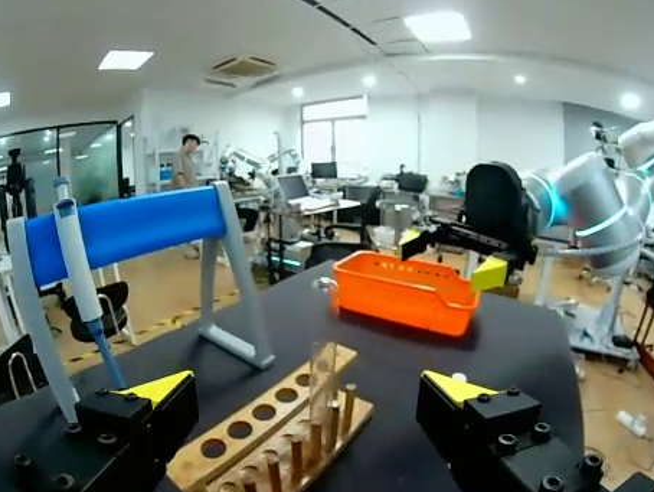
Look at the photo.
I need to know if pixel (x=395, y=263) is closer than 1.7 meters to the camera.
yes

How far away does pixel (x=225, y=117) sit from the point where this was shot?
5.00 meters

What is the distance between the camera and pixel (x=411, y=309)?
0.55 meters

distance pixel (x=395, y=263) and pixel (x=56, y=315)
2.89 meters

